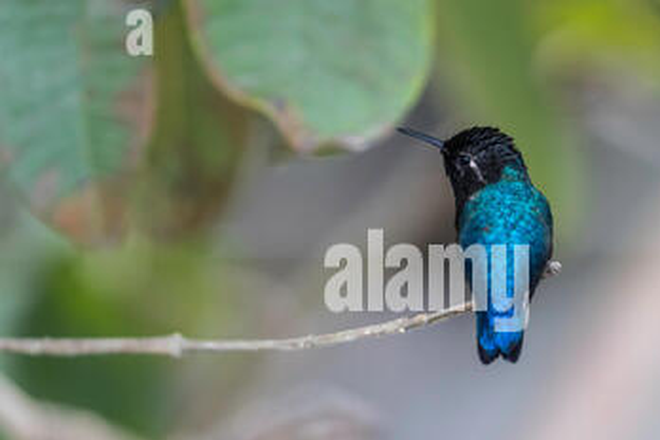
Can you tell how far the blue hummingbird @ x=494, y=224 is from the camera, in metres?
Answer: Around 0.408 metres.
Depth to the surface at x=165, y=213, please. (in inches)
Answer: It's 20.5 inches away.
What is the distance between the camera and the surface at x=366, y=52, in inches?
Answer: About 16.9 inches.
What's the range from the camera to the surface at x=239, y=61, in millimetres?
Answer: It's 425 millimetres away.
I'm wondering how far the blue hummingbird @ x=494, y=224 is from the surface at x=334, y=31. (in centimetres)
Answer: I'd say 5.9 centimetres.
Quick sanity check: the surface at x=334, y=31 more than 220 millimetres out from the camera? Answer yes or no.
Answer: yes
